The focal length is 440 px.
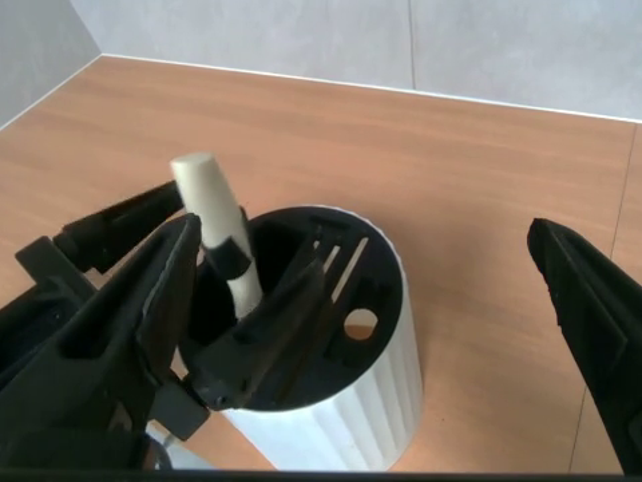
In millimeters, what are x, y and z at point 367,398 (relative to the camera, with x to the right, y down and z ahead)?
(27, 91, 251)

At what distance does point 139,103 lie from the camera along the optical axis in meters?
0.920

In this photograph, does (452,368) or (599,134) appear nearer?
(452,368)

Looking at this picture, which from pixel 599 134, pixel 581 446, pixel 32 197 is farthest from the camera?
pixel 32 197

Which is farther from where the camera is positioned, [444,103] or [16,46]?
[16,46]

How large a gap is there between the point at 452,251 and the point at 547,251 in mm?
403

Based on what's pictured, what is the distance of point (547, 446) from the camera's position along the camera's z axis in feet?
1.168

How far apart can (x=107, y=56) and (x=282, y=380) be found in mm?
1092

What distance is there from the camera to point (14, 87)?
930 mm

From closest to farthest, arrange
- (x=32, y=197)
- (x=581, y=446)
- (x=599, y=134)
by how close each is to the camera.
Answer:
(x=581, y=446)
(x=599, y=134)
(x=32, y=197)

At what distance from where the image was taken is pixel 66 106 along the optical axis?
965mm

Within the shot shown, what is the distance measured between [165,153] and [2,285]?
0.322 m

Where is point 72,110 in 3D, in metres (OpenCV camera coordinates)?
(-0.531, -0.280, 0.950)

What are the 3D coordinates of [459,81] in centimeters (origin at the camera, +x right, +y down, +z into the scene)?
(21.2, -24.5, 65.9)

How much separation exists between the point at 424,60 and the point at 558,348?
0.462 m

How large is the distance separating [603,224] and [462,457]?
0.990ft

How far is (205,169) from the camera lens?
7.97 inches

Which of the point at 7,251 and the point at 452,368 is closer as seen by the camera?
the point at 452,368

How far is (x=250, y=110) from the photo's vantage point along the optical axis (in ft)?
2.623

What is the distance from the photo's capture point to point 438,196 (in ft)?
1.840

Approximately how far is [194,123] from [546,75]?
1.944 feet

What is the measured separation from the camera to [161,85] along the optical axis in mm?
936

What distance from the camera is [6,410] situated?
0.217 feet
